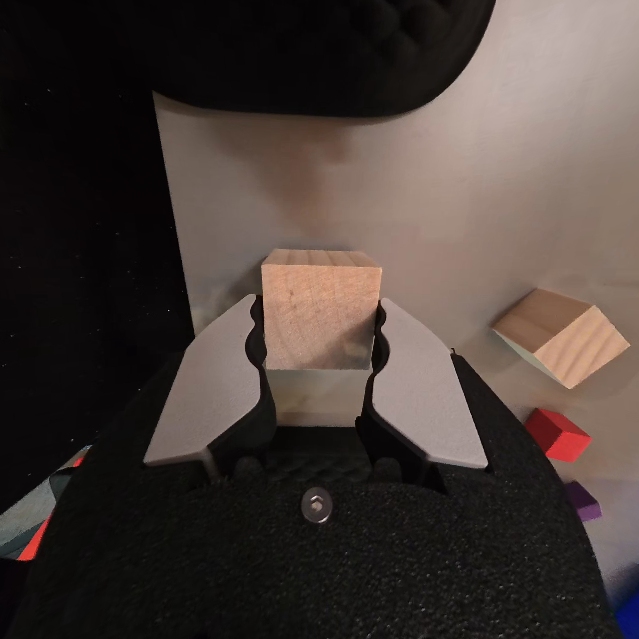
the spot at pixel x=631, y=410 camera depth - 21.6 centimeters
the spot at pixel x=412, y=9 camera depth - 11.5 centimeters
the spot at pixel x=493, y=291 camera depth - 17.9 centimeters
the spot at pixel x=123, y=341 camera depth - 19.1 centimeters
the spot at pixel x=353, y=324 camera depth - 12.1 centimeters
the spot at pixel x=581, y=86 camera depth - 14.0 centimeters
